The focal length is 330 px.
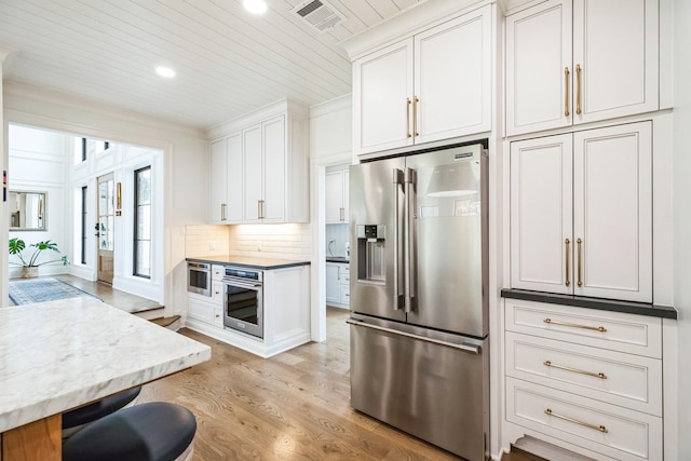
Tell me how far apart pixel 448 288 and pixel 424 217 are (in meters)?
0.46

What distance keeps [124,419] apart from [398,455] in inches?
63.5

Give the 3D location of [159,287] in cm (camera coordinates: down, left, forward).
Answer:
(77, 250, 445)

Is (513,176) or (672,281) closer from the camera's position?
(672,281)

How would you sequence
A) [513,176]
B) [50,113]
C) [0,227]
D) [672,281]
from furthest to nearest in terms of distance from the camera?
[50,113]
[0,227]
[513,176]
[672,281]

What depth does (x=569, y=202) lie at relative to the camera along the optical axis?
73.5 inches

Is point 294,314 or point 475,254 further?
point 294,314

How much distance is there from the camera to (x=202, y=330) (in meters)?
4.27

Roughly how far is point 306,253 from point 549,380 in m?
2.76

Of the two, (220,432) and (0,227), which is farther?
(0,227)

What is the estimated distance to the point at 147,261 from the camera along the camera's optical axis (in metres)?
5.01

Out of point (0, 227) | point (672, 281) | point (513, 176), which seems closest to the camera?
point (672, 281)

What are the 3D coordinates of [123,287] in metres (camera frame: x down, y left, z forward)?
(0.91, 3.53, 5.28)

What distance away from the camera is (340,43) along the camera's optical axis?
254 centimetres

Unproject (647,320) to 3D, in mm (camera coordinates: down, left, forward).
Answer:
(441, -1485, 1633)

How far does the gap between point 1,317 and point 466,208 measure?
2.17 metres

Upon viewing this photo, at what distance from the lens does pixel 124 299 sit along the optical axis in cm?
470

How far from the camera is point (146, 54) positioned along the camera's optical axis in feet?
8.77

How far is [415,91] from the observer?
7.38 feet

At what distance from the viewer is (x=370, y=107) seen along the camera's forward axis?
2479 mm

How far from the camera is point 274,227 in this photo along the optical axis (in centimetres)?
439

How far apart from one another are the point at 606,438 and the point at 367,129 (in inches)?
91.6

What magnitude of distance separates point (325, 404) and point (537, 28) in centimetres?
290
